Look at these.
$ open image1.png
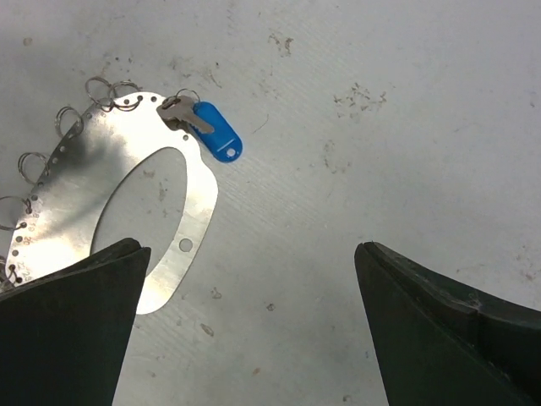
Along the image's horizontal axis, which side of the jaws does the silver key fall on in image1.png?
Left.

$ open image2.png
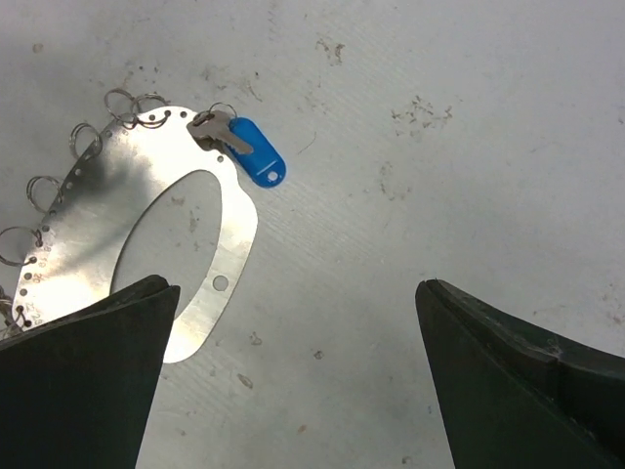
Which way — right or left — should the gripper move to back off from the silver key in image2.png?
Right.

